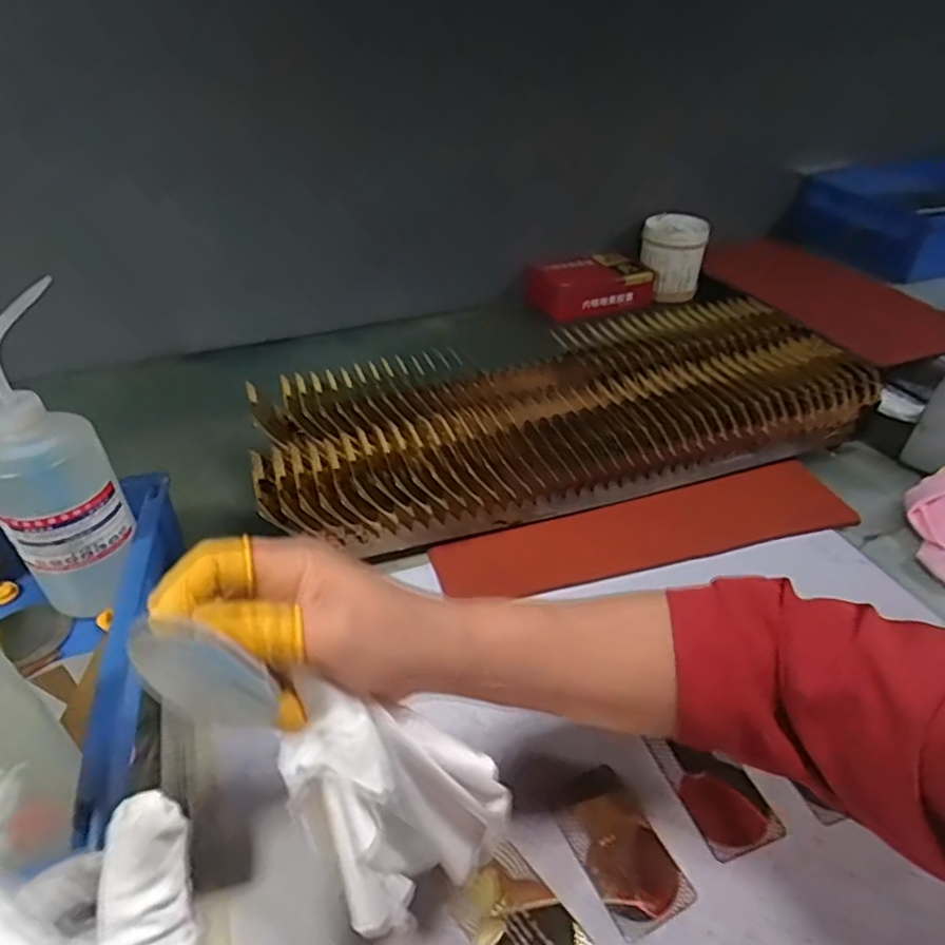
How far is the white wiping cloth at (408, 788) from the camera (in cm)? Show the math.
Opposite edges: (294, 672), (412, 897)
Actual span ~ 11.2 cm
Apparent span = sqrt((412 - 294)**2 + (897 - 672)**2) = 254 px
Focal length ~ 650 px
Distance = focal length * actual span / apparent span = 650 * 11.2 / 254 = 28.7 cm
